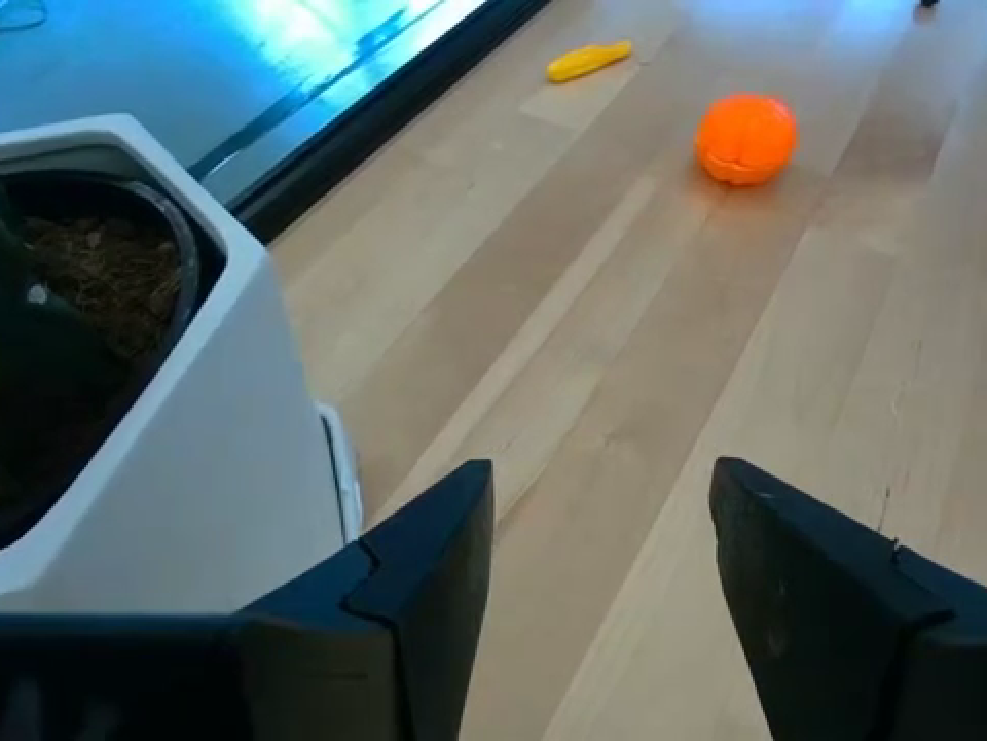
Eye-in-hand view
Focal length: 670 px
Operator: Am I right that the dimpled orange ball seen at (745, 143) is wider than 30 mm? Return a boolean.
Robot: True
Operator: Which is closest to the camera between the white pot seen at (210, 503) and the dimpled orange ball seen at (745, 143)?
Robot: white pot
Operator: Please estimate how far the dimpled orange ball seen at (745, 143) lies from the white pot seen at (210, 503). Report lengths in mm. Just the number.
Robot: 309
